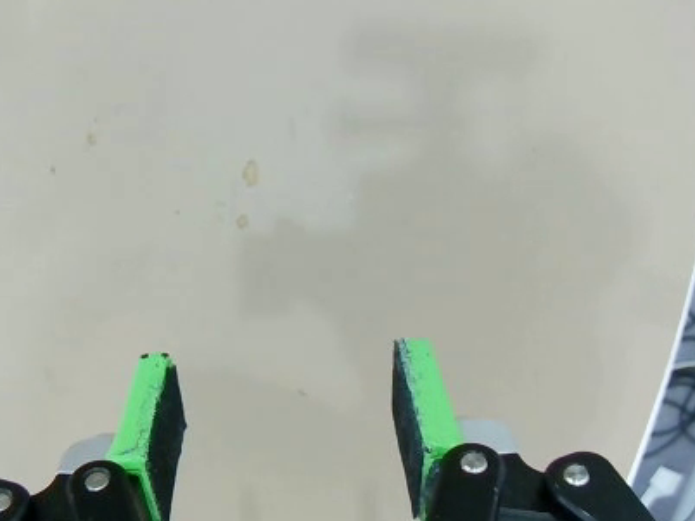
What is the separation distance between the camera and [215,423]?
311mm

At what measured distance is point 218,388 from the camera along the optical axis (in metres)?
0.306

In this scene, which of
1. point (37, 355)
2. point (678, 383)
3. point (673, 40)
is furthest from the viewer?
point (678, 383)

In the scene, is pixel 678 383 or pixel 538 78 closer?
pixel 538 78

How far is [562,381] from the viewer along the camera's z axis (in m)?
0.306

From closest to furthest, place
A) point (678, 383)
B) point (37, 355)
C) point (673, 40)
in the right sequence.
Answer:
point (673, 40) → point (37, 355) → point (678, 383)

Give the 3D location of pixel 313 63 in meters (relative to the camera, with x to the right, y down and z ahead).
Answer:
(-0.014, -0.087, 0.267)

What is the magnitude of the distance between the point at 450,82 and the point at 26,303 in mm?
238

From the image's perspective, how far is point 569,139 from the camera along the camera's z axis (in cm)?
27.6

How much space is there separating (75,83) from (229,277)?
0.392 ft

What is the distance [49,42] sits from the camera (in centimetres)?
26.3

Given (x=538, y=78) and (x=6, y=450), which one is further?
(x=6, y=450)

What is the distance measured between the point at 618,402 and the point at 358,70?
0.722 ft

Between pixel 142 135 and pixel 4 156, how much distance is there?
0.076 m

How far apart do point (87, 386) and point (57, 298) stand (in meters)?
0.051

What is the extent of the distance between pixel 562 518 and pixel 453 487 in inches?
0.81

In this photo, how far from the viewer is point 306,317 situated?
0.297 meters

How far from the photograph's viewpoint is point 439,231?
0.286m

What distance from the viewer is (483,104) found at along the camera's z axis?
272 millimetres

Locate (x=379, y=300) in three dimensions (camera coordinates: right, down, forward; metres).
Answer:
(0.015, 0.019, 0.295)

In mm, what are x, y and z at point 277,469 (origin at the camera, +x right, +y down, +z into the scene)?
(-35, 111, 318)

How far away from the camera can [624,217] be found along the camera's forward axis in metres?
0.286

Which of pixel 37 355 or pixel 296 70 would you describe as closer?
pixel 296 70
